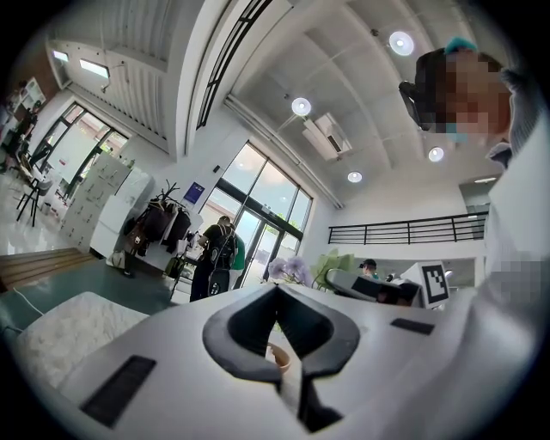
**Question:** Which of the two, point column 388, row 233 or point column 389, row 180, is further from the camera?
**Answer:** Point column 389, row 180.

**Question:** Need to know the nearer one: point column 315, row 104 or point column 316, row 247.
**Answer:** Point column 315, row 104.

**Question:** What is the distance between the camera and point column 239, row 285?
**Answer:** Around 3.3 m.

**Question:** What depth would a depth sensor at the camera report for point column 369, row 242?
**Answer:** Around 4.0 m.

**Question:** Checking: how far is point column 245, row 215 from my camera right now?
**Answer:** Around 3.7 m.

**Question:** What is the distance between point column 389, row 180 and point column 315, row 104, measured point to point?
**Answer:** Around 4.1 m.

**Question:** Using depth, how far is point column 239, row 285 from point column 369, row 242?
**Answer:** Around 4.5 m.

